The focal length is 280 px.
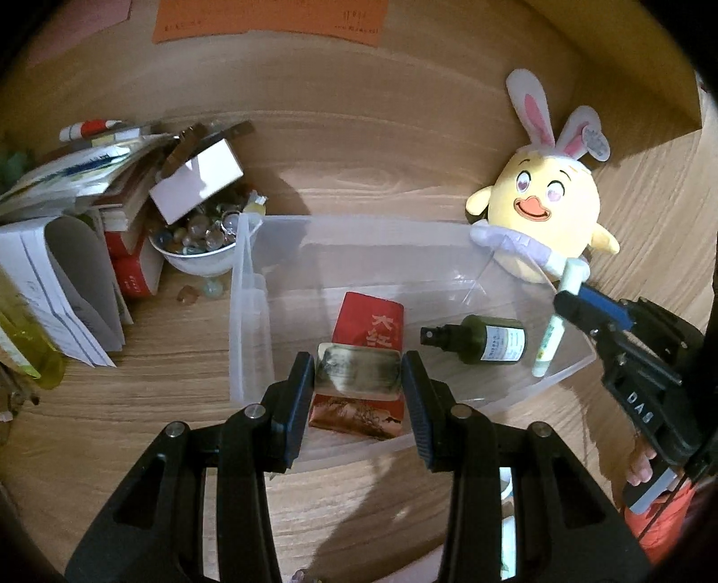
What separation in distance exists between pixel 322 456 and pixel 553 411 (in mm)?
240

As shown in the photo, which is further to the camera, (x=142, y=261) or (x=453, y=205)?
(x=453, y=205)

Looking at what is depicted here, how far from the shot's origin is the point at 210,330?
0.197 meters

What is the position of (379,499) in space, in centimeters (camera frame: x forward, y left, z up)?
(13.9, -1.3, -13.4)

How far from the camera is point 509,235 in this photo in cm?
26.6

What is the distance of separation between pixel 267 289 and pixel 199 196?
97mm

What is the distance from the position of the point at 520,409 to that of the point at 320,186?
30.3 centimetres

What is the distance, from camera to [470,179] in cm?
34.0

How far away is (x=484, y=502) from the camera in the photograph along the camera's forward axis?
0.040 m

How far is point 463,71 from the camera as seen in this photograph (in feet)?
0.712

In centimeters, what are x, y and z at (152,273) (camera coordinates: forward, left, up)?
(18.5, 17.4, 1.4)

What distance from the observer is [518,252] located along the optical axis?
0.252 meters

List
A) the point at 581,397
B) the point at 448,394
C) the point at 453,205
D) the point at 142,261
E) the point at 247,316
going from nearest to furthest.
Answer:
the point at 448,394, the point at 247,316, the point at 142,261, the point at 581,397, the point at 453,205

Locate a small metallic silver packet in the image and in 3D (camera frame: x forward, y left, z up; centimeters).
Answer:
(357, 372), at (12.1, 0.1, -3.7)

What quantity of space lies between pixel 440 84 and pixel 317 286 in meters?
0.253

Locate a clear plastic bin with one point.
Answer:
(245, 287)

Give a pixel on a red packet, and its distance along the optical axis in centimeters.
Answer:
[368, 323], 21.7 centimeters

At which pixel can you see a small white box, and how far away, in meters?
[198,180], 0.167 meters

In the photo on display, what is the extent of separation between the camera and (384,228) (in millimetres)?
213

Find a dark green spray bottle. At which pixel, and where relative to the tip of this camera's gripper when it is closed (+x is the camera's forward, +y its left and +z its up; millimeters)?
(489,344), offset (60, -100, -7)

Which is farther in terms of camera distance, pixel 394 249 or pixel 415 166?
pixel 415 166

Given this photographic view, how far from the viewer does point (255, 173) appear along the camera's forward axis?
0.250 metres
